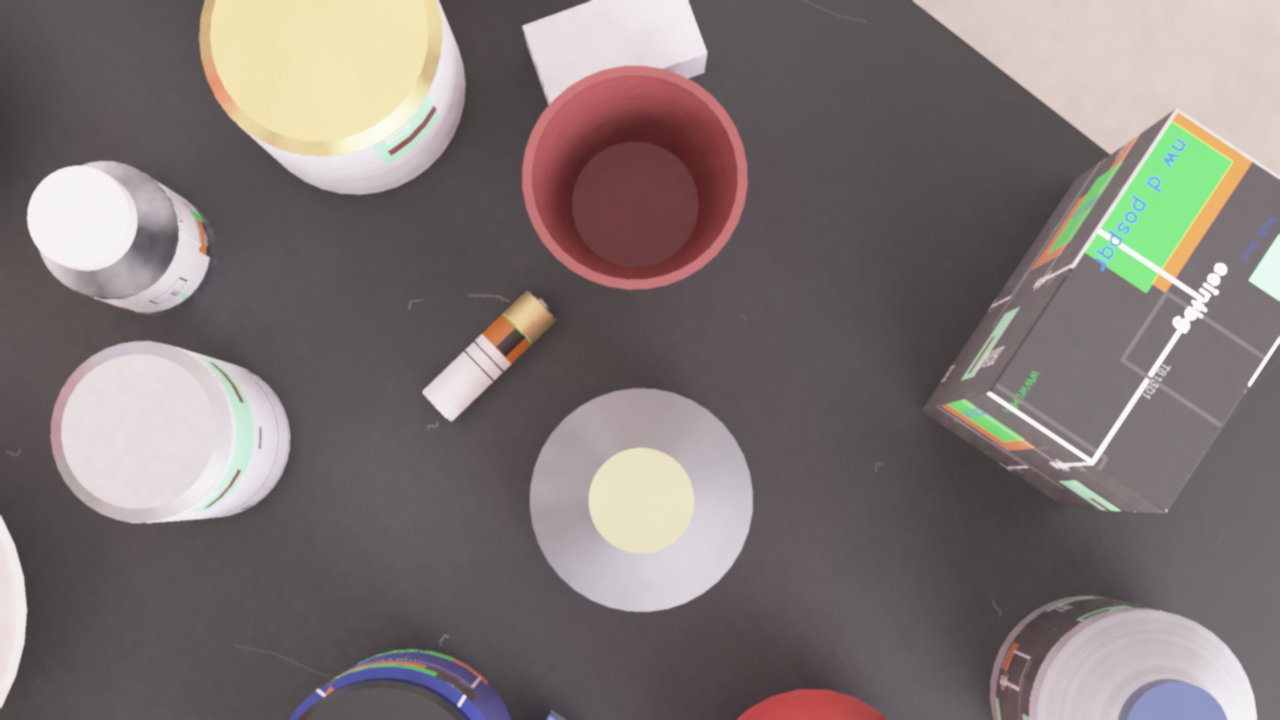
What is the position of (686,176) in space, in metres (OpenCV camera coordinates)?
(0.016, -0.063, 0.884)

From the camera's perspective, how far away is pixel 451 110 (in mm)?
852

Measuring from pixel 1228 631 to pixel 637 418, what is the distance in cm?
24.3

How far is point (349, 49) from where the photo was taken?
780 mm

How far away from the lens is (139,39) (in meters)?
0.891

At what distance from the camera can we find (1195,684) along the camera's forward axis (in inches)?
29.61

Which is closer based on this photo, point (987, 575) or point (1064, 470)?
point (1064, 470)

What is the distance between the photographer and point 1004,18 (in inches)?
66.31

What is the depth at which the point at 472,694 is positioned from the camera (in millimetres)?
809

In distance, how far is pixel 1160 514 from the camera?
883mm

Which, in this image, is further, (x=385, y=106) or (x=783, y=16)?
(x=783, y=16)

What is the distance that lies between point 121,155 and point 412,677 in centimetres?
22.4

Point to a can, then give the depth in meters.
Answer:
(167, 434), 0.750 meters

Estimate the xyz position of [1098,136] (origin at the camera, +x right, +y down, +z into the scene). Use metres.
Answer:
(0.299, -0.146, 1.681)

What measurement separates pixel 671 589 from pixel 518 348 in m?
0.136

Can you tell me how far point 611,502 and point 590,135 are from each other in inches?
6.69

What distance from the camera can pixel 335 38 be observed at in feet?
2.559
